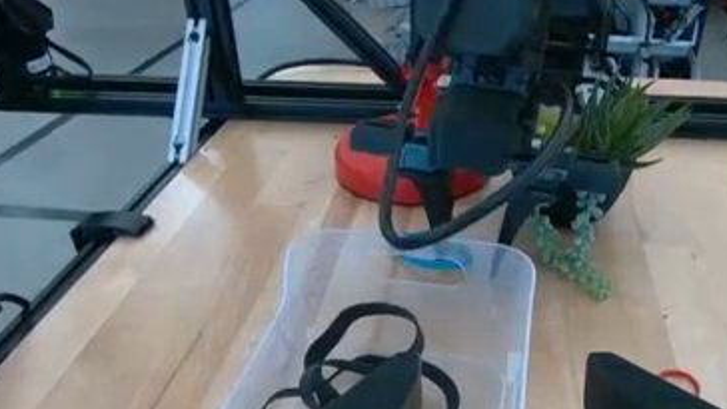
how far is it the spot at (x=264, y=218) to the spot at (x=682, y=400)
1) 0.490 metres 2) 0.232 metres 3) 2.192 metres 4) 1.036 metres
1
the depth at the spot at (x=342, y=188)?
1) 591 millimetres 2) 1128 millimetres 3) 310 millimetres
1
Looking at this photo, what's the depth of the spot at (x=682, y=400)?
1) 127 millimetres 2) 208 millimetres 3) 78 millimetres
3
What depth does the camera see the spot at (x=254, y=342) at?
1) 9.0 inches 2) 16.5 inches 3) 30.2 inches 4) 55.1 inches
2
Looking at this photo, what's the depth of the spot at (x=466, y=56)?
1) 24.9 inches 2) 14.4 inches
2
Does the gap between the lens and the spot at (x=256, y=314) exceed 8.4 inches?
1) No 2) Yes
2
